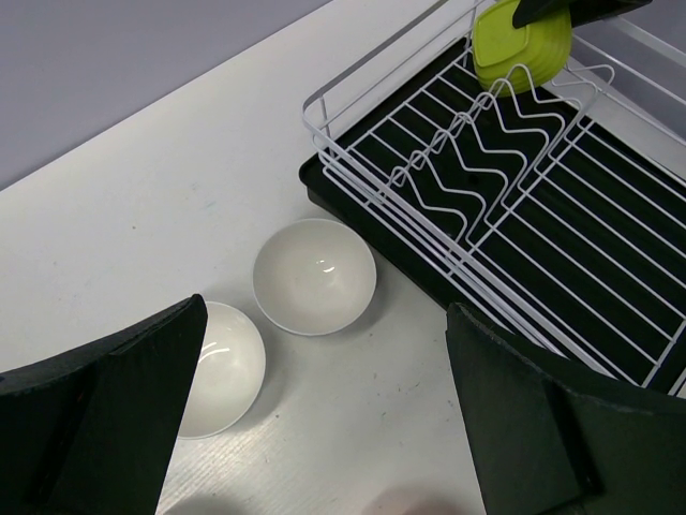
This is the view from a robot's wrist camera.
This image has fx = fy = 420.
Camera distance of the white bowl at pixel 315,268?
17.3 inches
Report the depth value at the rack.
16.9 inches
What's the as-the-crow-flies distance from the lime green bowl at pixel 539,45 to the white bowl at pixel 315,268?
12.5 inches
